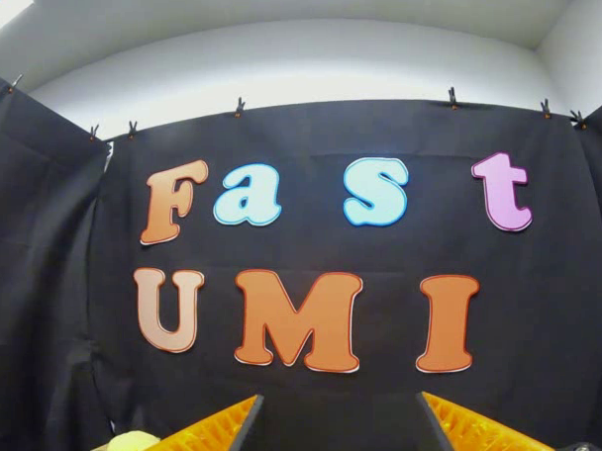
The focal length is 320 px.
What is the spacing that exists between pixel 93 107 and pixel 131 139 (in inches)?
40.76

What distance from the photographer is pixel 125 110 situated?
1.810m

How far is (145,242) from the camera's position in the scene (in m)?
1.161

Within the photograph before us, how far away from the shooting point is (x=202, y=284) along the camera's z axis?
1.032m

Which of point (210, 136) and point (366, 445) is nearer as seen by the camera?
point (366, 445)

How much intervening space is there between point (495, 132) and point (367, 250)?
2.339ft

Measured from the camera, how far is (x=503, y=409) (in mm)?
651

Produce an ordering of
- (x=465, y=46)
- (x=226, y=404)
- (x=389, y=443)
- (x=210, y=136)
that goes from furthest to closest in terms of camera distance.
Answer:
(x=465, y=46) → (x=210, y=136) → (x=226, y=404) → (x=389, y=443)

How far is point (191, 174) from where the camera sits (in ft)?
3.996

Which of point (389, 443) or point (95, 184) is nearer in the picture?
point (389, 443)

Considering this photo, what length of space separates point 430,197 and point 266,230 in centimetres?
53.1

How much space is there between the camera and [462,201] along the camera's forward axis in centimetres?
92.4

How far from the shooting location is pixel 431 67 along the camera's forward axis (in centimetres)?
153.5

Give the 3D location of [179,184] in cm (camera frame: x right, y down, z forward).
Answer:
(-48.4, -19.7, 122.8)

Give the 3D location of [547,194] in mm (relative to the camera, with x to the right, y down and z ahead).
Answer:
(817, -154, 867)

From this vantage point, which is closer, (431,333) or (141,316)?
(431,333)

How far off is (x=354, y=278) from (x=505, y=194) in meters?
0.589

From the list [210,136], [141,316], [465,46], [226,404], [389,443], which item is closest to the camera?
[389,443]

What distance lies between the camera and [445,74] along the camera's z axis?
150.3cm

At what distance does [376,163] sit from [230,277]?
63.9cm

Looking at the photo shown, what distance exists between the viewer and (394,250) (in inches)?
36.07

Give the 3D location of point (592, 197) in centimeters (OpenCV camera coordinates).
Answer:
(103.5, -16.8, 82.0)

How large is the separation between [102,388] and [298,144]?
136.5 centimetres
